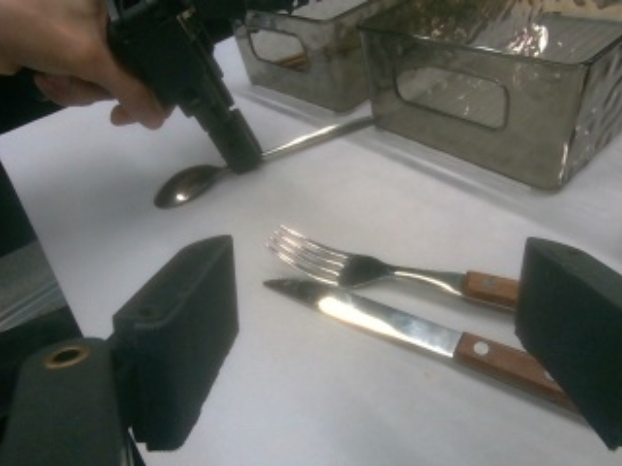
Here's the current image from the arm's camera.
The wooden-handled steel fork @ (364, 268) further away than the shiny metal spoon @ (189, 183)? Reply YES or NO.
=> NO
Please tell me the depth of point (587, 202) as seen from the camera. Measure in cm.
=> 22.4 centimeters from the camera.
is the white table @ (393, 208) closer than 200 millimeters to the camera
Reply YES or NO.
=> NO
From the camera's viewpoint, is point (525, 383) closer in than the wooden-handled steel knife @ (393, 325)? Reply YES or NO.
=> YES
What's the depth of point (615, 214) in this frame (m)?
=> 0.214 meters.
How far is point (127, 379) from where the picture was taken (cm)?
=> It's roughly 6.4 centimeters from the lens.
